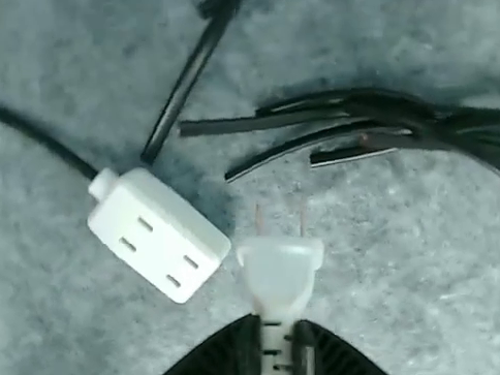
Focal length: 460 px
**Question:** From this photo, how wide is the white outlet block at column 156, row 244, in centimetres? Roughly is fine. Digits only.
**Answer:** 3

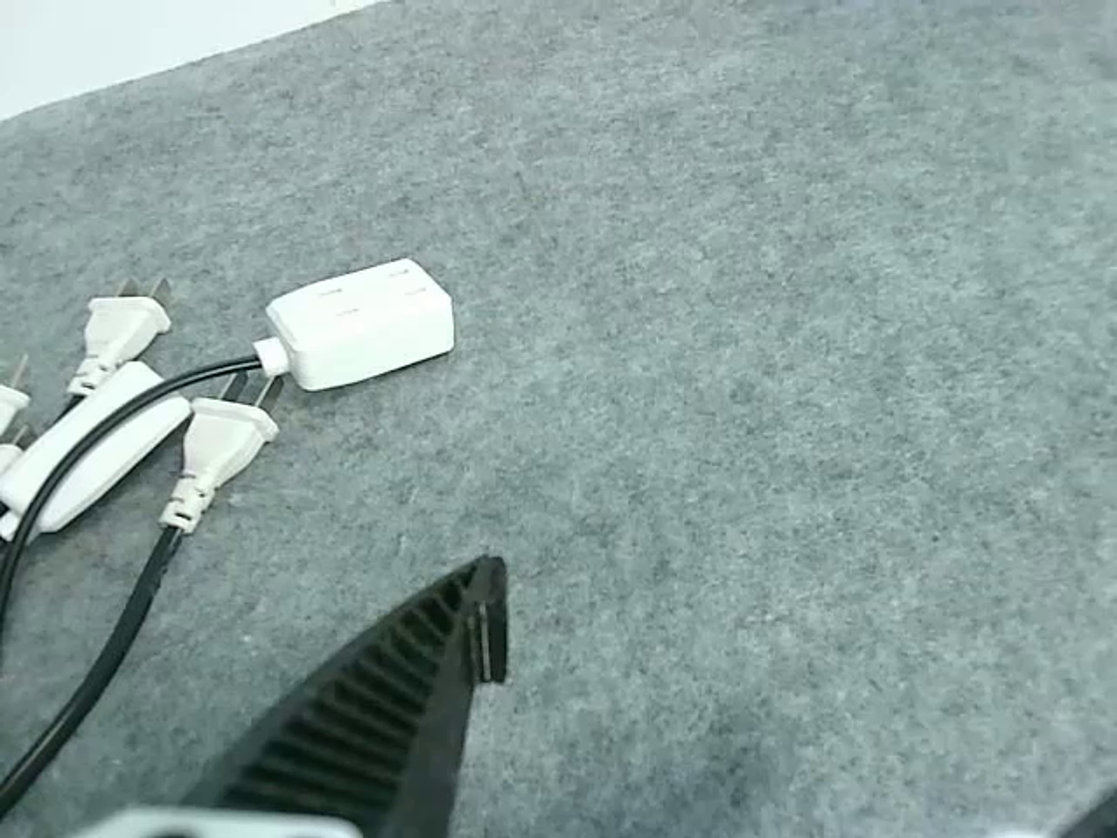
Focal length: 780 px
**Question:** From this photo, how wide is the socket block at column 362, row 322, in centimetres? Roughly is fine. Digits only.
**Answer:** 3

